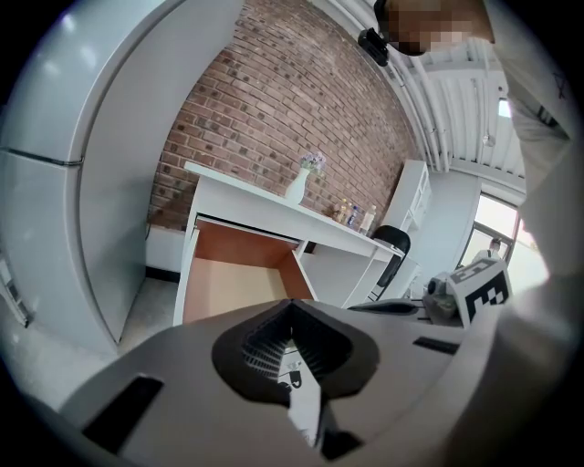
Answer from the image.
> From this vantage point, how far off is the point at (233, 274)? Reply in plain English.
Looks like 0.365 m.
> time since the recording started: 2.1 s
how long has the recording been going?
the recording has been going for 2.1 s.
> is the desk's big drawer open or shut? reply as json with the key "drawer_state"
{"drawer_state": "open"}
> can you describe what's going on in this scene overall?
it's a wide fisheye view of a bright room, with a white desk against a brick wall and a rounded pale cabinet or appliance on the left. a vase of flowers and some small bottles sit on the desk, and a black chair is further back. a person is partly visible at the upper right, and dark gripper parts show at the bottom.
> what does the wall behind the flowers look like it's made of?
reddish-brown brick
